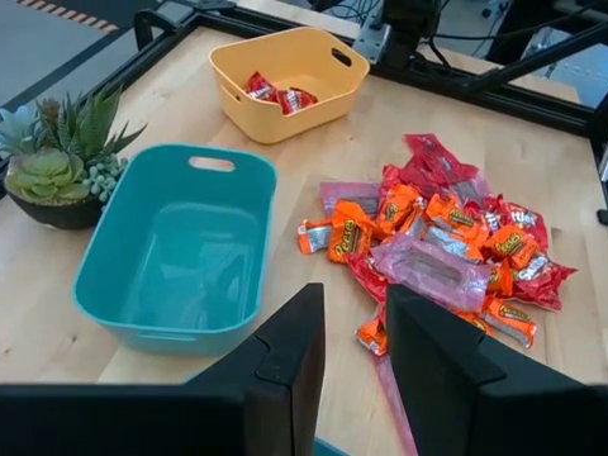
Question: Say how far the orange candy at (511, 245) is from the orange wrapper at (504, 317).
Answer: 95 mm

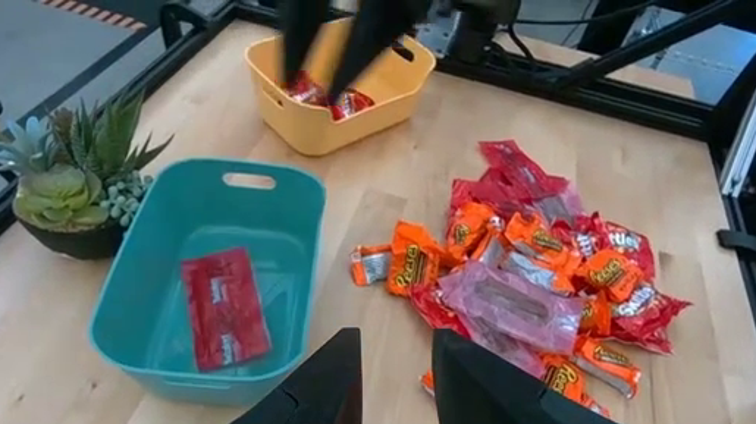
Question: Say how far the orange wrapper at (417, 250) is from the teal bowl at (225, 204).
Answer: 186 mm

